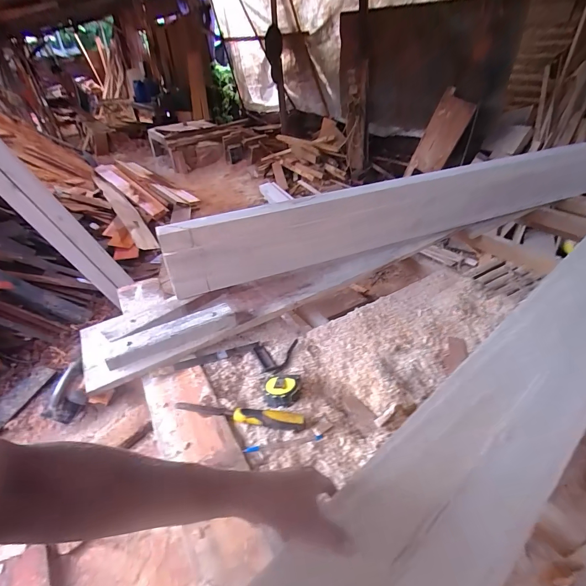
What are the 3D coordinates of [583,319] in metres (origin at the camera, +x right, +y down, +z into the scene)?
(0.532, 0.049, 0.627)

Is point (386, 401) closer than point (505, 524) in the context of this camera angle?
No

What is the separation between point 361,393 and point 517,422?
273mm

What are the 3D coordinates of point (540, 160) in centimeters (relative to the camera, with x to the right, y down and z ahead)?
(79.3, -42.6, 109.7)

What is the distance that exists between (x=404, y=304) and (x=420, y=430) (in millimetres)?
488

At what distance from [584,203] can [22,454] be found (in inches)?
70.10

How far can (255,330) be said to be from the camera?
878 millimetres

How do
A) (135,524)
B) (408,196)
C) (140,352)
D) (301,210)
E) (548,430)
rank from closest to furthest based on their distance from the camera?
(135,524), (548,430), (140,352), (301,210), (408,196)

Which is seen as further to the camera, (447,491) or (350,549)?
(447,491)

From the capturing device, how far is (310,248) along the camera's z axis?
2.989 ft

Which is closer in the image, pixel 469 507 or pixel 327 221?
pixel 469 507

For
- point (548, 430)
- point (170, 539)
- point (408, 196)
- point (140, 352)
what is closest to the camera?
point (548, 430)

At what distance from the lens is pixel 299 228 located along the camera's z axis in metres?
0.90

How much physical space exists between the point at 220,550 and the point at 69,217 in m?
1.94

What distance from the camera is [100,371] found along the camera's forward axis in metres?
0.74

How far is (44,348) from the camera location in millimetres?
2027

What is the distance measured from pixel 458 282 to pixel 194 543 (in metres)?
0.86

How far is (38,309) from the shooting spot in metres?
2.12

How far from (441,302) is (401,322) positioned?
14.2cm

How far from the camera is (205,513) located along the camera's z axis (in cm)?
35.6

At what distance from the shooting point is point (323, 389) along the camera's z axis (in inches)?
27.74

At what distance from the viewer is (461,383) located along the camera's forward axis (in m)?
0.52

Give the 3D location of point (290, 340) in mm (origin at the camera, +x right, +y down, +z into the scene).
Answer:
(-6, 115, 830)
